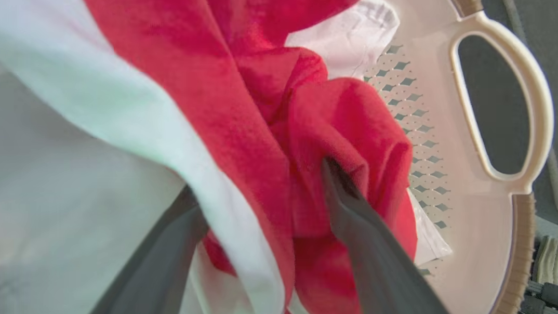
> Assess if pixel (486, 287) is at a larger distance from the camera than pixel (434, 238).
No.
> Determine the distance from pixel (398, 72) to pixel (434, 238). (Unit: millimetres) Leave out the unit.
130
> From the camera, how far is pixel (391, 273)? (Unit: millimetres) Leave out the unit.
65
